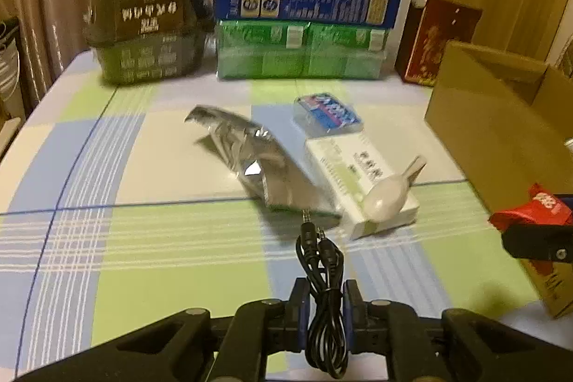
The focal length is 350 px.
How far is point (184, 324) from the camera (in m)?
0.09
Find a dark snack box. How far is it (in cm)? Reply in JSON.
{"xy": [150, 23], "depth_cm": 39.1}
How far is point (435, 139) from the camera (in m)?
0.46
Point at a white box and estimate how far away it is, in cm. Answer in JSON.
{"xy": [348, 166], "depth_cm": 34.8}
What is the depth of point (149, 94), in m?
0.44
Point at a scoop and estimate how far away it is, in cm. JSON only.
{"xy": [385, 199], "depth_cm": 31.6}
